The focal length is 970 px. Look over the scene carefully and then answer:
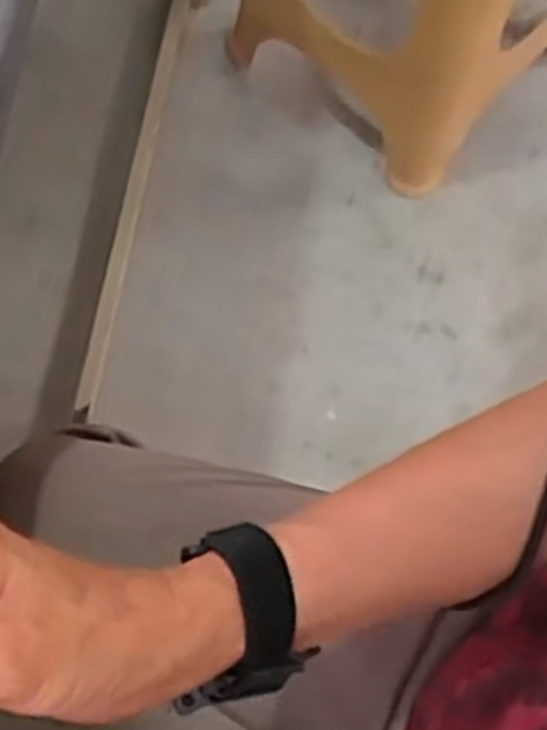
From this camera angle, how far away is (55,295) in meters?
1.244

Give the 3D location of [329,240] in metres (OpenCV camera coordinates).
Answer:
(0.070, -0.163, 1.286)

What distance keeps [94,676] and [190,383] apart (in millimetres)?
963

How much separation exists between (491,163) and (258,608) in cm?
109.5

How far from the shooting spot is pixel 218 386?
1289 mm

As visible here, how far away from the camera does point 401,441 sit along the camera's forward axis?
1262mm

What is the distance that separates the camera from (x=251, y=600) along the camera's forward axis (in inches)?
14.61

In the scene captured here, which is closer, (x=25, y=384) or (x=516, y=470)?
(x=516, y=470)

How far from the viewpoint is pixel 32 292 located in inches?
48.10

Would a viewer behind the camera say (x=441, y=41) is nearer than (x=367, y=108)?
Yes

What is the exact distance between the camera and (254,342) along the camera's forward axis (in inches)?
50.59

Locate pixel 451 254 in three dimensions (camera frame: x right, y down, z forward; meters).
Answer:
(0.231, -0.145, 1.314)

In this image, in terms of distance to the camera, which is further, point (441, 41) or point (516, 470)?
point (441, 41)

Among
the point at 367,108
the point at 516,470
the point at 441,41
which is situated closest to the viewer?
the point at 516,470

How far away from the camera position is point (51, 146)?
1.221 metres

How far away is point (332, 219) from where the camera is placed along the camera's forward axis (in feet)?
4.246

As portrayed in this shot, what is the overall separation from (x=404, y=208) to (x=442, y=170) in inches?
3.10

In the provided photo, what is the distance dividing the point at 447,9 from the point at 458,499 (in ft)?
2.610

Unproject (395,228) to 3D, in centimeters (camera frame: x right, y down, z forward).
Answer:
(15.8, -18.2, 131.8)

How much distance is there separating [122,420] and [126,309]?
0.150 m

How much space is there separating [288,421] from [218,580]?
901 mm

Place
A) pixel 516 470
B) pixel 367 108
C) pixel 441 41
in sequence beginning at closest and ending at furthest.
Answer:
pixel 516 470 < pixel 441 41 < pixel 367 108

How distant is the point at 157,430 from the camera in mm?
1276
